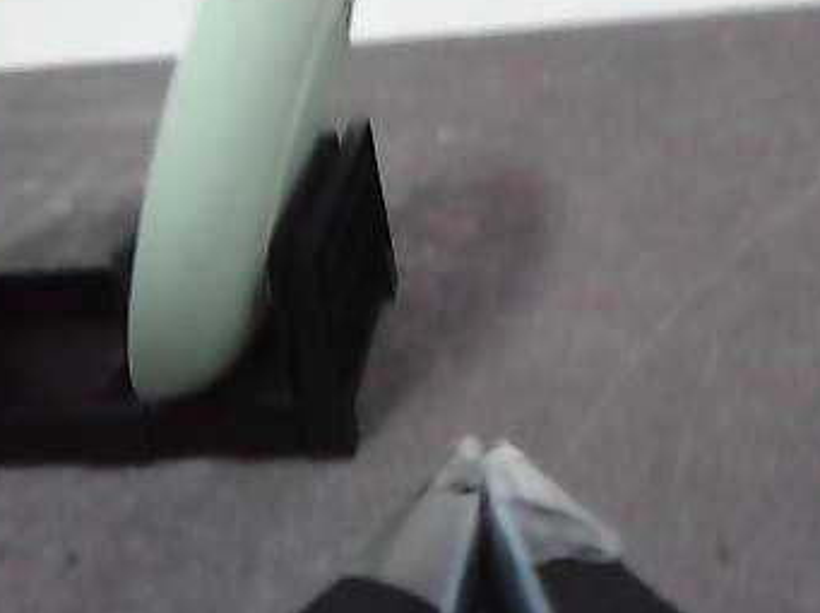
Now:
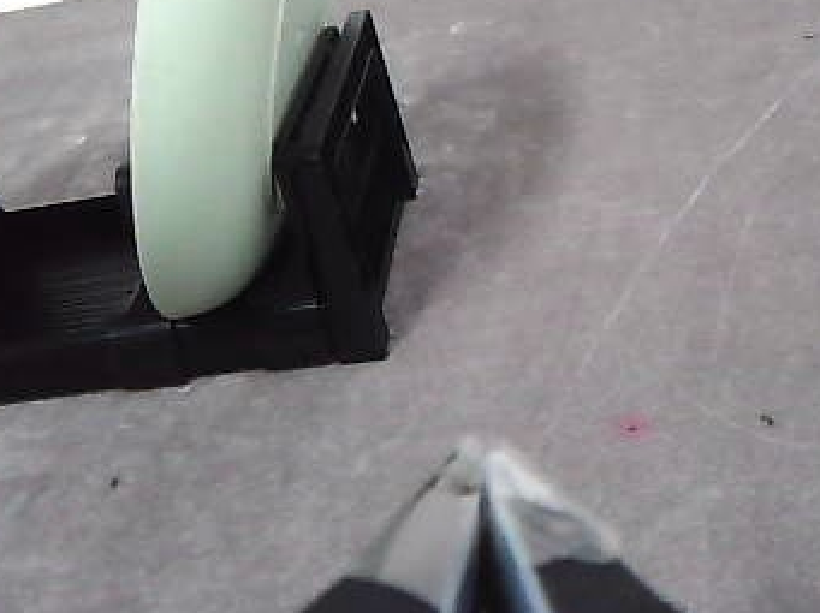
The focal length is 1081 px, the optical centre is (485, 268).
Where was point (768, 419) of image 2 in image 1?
[723, 554]
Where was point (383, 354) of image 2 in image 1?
[351, 453]
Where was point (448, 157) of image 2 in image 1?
[428, 262]
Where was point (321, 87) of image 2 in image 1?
[320, 192]
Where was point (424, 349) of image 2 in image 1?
[391, 452]
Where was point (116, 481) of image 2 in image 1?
[74, 559]
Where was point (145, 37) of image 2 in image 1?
[165, 135]
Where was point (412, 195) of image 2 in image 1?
[391, 297]
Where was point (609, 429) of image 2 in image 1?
hidden
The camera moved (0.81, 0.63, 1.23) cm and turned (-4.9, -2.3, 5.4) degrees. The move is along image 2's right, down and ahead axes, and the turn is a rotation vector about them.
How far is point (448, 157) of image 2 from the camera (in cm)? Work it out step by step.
Match in image 1: (428, 262)
Lens distortion: small
Corrected for the turn = (428, 262) rotated by (4.9, 2.3, -5.4) degrees = (467, 173)
Parallax in x = 467 - 448 = 19 px
Pixels from centre = 467 - 485 = -18 px
Depth = (focal length * move right - pixels from centre * move ahead) / parallax = (1081 * 0.81 - (-18) * 1.23) / 19 = (875.61 - (-22.14)) / 19 = 897.75 / 19 = 47.2 cm
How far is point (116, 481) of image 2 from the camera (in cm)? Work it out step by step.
Match in image 1: (74, 559)
Lens distortion: small
Corrected for the turn = (74, 559) rotated by (4.9, 2.3, -5.4) degrees = (154, 493)
Parallax in x = 154 - 116 = 38 px
Pixels from centre = 154 - 485 = -331 px
Depth = (focal length * move right - pixels from centre * move ahead) / parallax = (1081 * 0.81 - (-331) * 1.23) / 38 = (875.61 - (-407.13)) / 38 = 1282.74 / 38 = 33.8 cm
